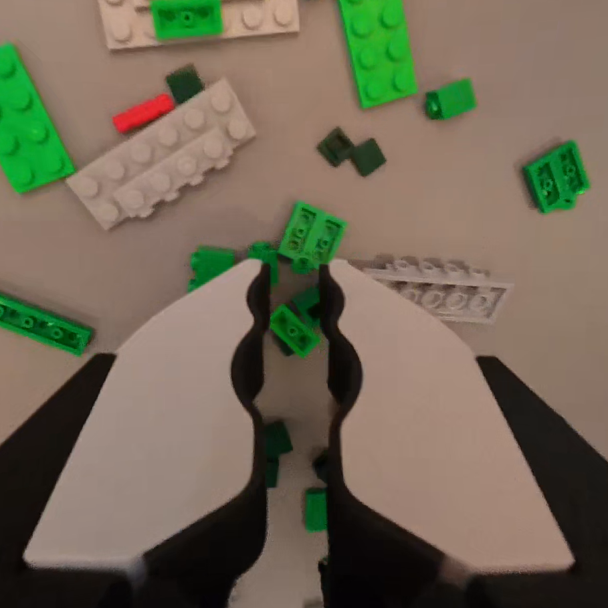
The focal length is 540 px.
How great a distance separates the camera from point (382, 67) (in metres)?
0.145

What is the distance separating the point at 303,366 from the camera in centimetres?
17.3

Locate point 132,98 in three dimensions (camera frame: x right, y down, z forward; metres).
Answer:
(-0.045, -0.053, 0.138)

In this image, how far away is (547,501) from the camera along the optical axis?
0.233 feet

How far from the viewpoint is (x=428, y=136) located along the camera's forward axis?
0.515ft

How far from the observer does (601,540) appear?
0.218ft

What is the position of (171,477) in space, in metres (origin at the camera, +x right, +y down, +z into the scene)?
(-0.018, 0.023, 0.073)

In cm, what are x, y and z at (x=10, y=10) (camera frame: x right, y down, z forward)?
(-7.0, -7.0, 12.7)

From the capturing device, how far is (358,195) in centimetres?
15.9

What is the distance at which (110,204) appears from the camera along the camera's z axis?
140 mm

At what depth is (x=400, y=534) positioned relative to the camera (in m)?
0.067

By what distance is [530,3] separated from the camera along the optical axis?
151 millimetres
